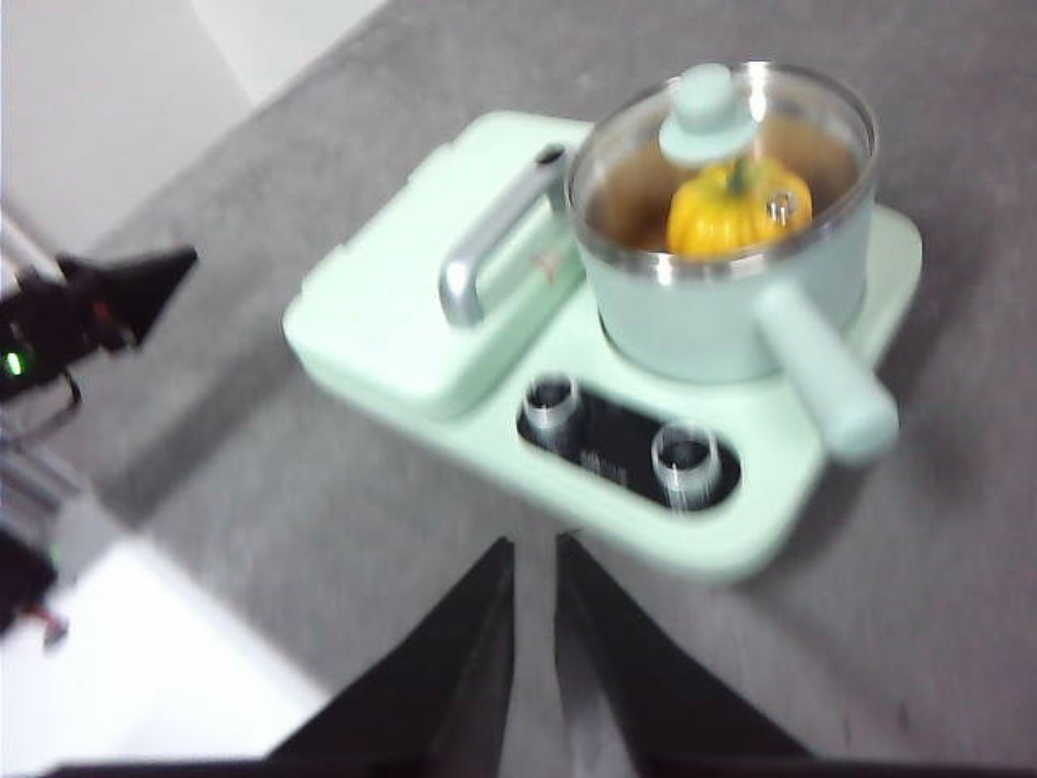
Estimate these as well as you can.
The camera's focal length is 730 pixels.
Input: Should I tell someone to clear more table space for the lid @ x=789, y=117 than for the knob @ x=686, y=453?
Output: yes
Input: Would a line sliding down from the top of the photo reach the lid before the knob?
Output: yes
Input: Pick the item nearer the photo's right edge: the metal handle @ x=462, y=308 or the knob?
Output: the knob
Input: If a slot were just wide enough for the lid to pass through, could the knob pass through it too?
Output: yes
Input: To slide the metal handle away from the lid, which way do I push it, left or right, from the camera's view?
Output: left
